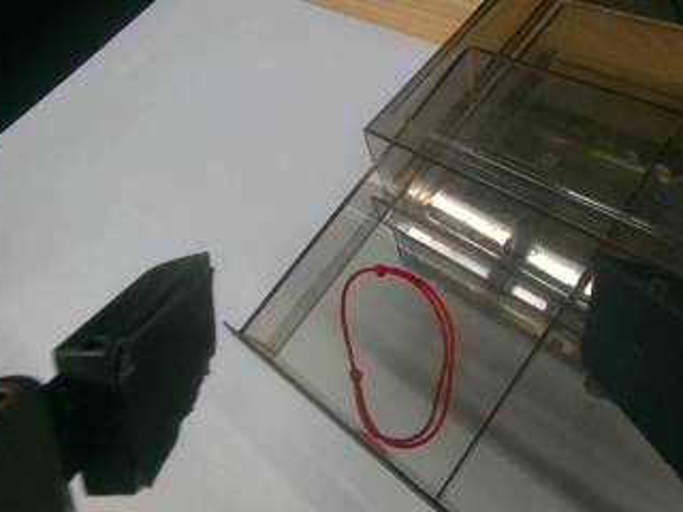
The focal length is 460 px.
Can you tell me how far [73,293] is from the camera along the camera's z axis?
0.972 ft

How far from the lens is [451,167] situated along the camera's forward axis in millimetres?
144

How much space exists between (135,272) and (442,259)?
0.640ft

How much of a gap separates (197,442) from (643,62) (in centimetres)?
27.7

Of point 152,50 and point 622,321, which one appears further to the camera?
point 152,50

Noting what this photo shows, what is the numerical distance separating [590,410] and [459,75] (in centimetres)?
14.7

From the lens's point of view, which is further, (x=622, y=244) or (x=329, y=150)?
(x=329, y=150)

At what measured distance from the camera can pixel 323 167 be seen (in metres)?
0.291

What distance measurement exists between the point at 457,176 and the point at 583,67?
0.445 feet

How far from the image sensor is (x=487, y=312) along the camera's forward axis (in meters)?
0.215

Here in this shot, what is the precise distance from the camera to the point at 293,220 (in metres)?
0.278

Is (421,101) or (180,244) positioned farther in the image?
(180,244)

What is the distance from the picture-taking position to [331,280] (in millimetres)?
172

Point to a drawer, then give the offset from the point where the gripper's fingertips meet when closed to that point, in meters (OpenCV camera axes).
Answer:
(348,353), offset (-0.007, 0.040, 0.120)

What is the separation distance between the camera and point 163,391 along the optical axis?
7.3 cm

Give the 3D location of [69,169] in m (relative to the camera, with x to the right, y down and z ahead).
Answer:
(-0.207, -0.066, 0.355)

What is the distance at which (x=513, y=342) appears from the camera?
213 mm

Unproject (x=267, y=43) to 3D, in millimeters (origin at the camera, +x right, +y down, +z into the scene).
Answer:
(-58, -167, 364)
